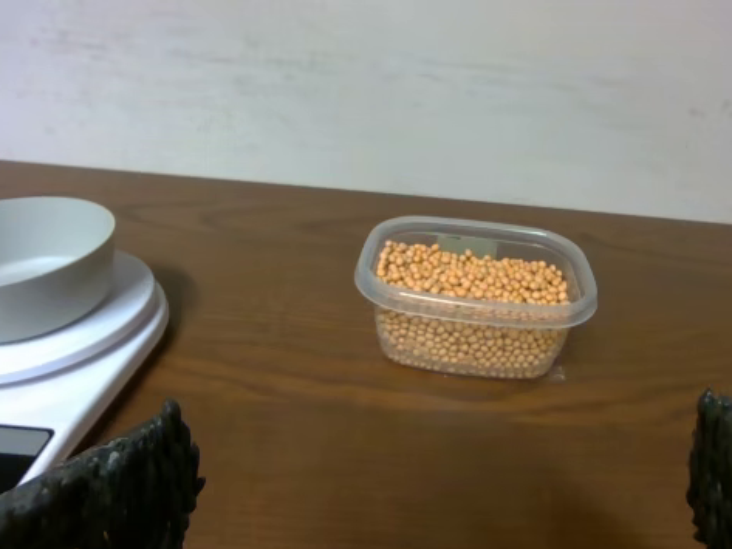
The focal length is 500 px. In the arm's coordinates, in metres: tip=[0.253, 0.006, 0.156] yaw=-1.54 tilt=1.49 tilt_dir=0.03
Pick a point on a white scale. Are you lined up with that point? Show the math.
White scale: at (51, 364)
Spot straight below the gripper: below the image
Offset right in the image ≈ -0.211 m
Offset up in the image ≈ 0.155 m
Image right, in the arm's axes = (cos(yaw), sin(yaw)) = (cos(-1.54), sin(-1.54)) = (0.031, -1.000)
Image up, in the arm's axes = (-sin(yaw), cos(yaw)) = (1.000, 0.031)
Move = offset right × image right + offset up × image up = -0.211 × (0.031, -1.000) + 0.155 × (1.000, 0.031) = (0.148, 0.216) m
Target = tip + move = (0.253, 0.006) + (0.148, 0.216) = (0.401, 0.222) m
Length of the move = √(0.148² + 0.216²) = 0.262 m
Lined up (within 0.02 m)? 0.262 ≥ 0.02, so no
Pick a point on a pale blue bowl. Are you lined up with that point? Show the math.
Pale blue bowl: at (20, 263)
Spot straight below the gripper: below the image
Offset right in the image ≈ -0.282 m
Offset up in the image ≈ 0.236 m
Image right, in the arm's axes = (cos(yaw), sin(yaw)) = (cos(-1.54), sin(-1.54)) = (0.031, -1.000)
Image up, in the arm's axes = (-sin(yaw), cos(yaw)) = (1.000, 0.031)
Move = offset right × image right + offset up × image up = -0.282 × (0.031, -1.000) + 0.236 × (1.000, 0.031) = (0.227, 0.289) m
Target = tip + move = (0.253, 0.006) + (0.227, 0.289) = (0.480, 0.295) m
Length of the move = √(0.227² + 0.289²) = 0.367 m
Lined up (within 0.02 m)? 0.367 ≥ 0.02, so no
